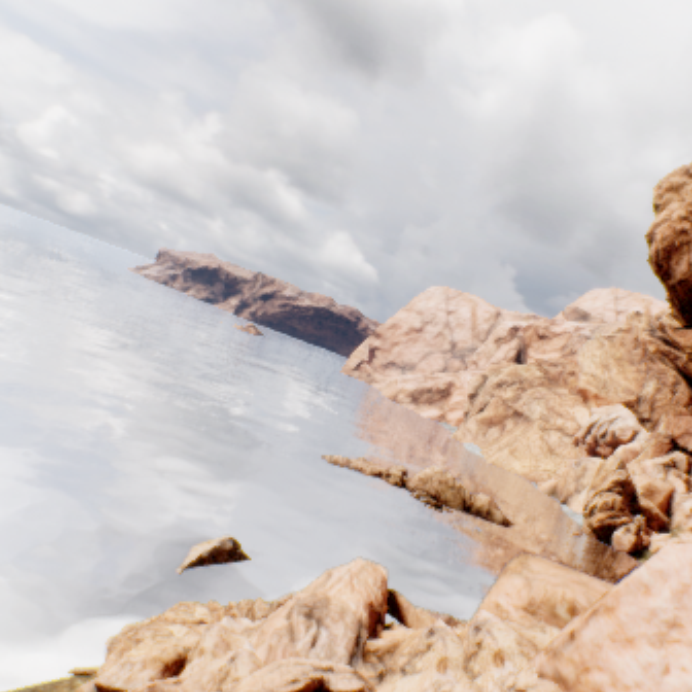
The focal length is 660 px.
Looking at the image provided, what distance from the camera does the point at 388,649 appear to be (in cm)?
1616

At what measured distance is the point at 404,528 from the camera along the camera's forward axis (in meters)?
45.4

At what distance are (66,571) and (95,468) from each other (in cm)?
1173

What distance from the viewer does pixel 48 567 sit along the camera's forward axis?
24880 mm

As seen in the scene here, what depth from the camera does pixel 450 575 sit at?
128 ft

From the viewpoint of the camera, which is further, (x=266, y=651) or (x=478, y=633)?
(x=266, y=651)

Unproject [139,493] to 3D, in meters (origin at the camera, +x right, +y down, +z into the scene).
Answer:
(-10.38, 7.50, 34.93)

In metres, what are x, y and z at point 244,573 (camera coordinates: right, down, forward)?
(-4.34, 10.01, 29.81)

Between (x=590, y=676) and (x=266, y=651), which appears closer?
(x=590, y=676)

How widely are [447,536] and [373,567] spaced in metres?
30.7

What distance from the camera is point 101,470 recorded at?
1426 inches

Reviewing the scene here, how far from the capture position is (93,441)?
132 feet

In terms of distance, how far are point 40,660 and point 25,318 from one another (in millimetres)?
59362

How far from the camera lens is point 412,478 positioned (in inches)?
2270

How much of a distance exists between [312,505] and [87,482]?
47.4 feet

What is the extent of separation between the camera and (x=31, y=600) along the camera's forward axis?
22.5 metres

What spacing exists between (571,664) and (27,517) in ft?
76.2

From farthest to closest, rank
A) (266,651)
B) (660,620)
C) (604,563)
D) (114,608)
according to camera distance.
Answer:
1. (604,563)
2. (114,608)
3. (266,651)
4. (660,620)

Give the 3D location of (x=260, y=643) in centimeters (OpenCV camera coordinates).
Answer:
(-195, 706, 1609)

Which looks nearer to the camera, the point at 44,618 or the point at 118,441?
the point at 44,618

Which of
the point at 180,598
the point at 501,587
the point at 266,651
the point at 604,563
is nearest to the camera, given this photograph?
the point at 266,651

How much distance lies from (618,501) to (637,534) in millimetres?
3486

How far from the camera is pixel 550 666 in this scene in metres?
12.7
